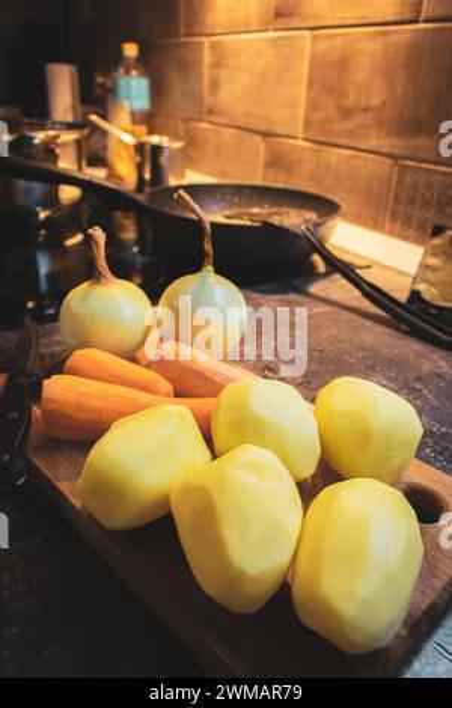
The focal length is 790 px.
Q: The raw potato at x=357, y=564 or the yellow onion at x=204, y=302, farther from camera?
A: yellow onion
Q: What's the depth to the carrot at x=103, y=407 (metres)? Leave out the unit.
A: 0.465
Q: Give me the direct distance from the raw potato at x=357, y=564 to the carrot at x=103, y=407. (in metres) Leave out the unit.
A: 0.183
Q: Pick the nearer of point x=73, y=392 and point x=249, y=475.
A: point x=249, y=475
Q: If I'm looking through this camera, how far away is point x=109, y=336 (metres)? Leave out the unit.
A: 0.527
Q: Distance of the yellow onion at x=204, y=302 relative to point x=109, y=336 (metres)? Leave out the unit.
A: 0.069
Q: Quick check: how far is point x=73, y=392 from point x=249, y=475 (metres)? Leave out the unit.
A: 0.140
